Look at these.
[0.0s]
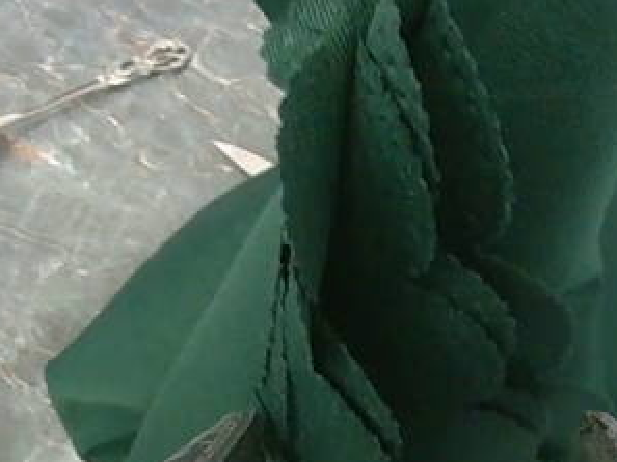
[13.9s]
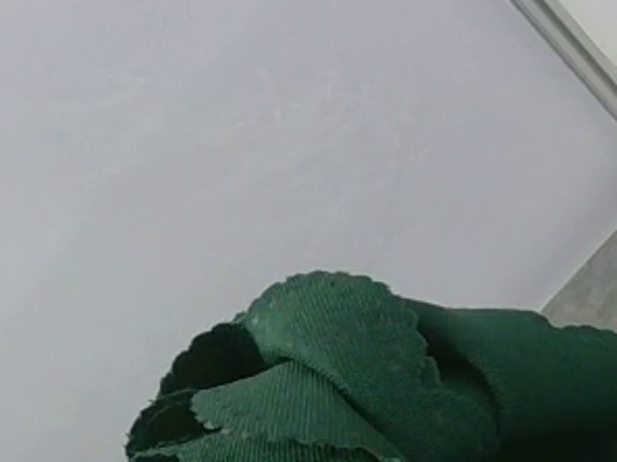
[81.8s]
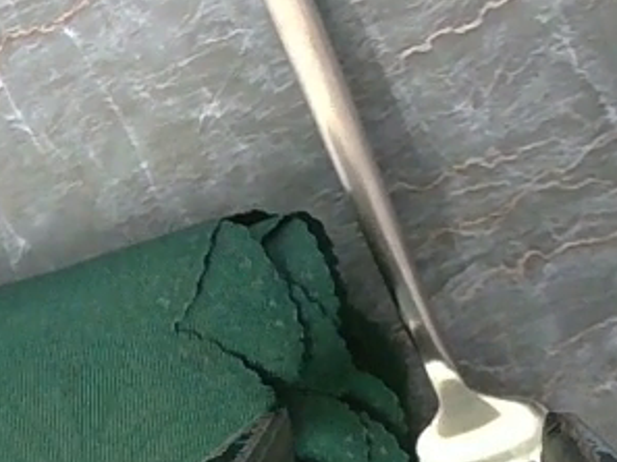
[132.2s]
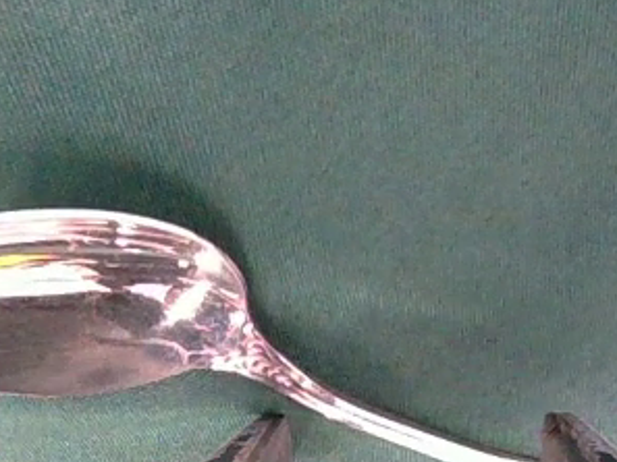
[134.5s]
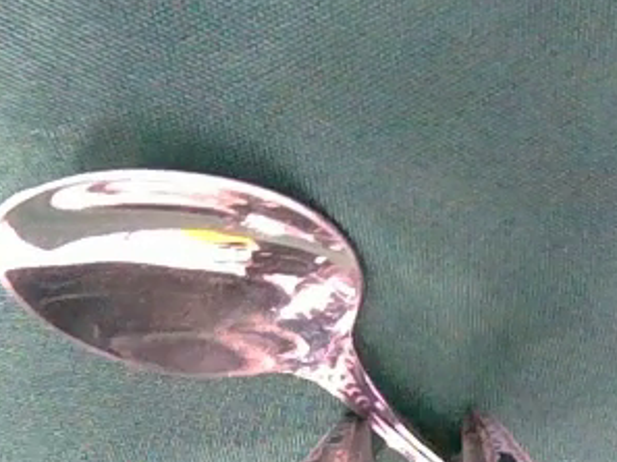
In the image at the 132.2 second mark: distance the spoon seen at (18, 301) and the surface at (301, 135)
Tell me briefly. Around 4.0 centimeters.
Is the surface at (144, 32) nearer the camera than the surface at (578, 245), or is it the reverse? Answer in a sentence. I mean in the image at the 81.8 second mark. The surface at (578, 245) is in front.
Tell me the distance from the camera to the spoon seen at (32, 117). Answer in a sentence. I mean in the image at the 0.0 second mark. I'd estimate 51.3 centimeters.
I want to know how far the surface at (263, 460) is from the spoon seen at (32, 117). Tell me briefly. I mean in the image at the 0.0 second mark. Straight line: 40.4 centimeters.
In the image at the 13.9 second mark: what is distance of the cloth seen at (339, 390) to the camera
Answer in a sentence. The camera is 10.8 centimeters from the cloth seen at (339, 390).
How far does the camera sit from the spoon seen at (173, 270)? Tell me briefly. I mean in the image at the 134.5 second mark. About 12.1 centimeters.
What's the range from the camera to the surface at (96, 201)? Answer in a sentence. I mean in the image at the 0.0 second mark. I'd estimate 48.5 centimeters.
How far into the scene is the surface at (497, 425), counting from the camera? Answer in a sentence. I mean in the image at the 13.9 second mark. I'd estimate 10.9 centimeters.
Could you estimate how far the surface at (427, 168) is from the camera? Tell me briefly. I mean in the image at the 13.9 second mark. 96.0 centimeters or so.
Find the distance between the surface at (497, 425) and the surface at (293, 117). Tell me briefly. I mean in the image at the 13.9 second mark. 83.0 centimeters
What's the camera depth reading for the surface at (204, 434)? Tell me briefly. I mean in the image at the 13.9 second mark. Roughly 11.4 centimeters.
